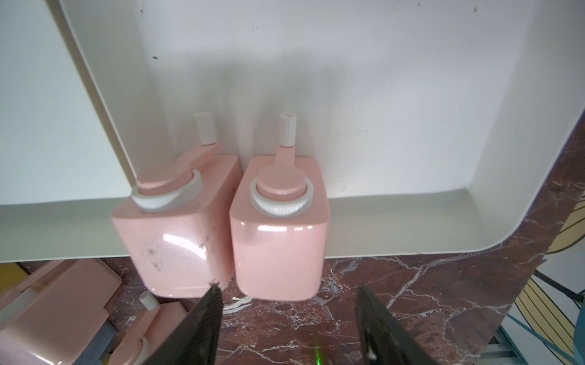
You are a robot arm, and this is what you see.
Input: If the gripper moves 50 mm in the direction it points, is it still short of the end pink sharpener at (x=171, y=222), or not? Return a boolean.
Output: False
Input: am I lined up on the end pink sharpener at (x=171, y=222) to within 50 mm
Return a boolean.
Output: False
